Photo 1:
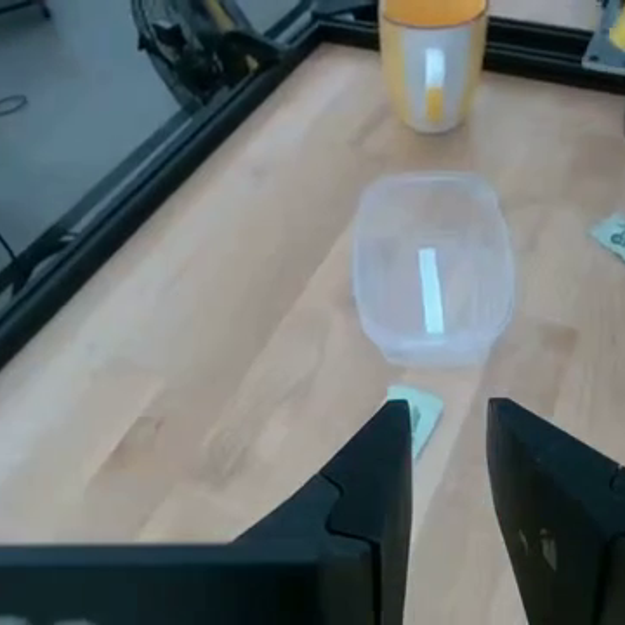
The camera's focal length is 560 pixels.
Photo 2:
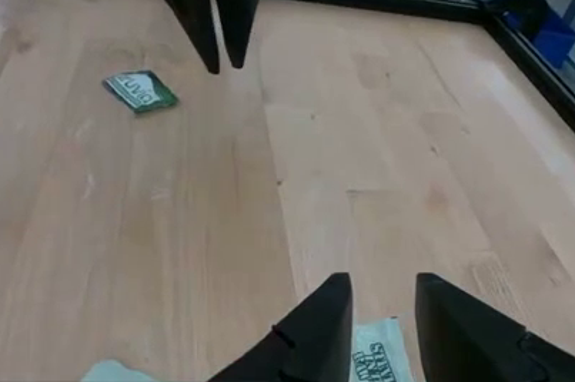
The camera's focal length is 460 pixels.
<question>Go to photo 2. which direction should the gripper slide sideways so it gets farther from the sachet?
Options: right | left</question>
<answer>left</answer>
